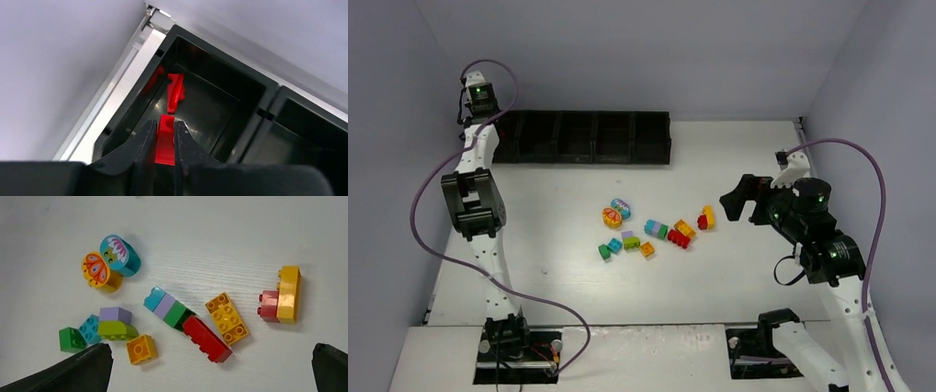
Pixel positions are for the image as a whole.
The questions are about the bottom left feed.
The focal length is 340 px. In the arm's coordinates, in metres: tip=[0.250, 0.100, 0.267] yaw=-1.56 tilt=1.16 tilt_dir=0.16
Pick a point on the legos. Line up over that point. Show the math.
Legos: pixel (166, 309)
Where the gripper would land: (288, 382)
Error right in the picture: about -0.145 m
Error up in the picture: about 0.093 m
Picture right, in the arm's axes = (cos(yaw), sin(yaw)) = (cos(-1.56), sin(-1.56)) = (0.011, -1.000)
Picture up, in the arm's axes = (-sin(yaw), cos(yaw)) = (1.000, 0.011)
Move = error right * picture right + error up * picture up = -0.145 * (0.011, -1.000) + 0.093 * (1.000, 0.011) = (0.091, 0.146) m
Goal = tip + move = (0.250, 0.100) + (0.091, 0.146) = (0.341, 0.246) m
Distance to move = sqrt(0.091^2 + 0.146^2) = 0.172 m
Already lined up (within 0.02 m)? 0.172 >= 0.02, so no
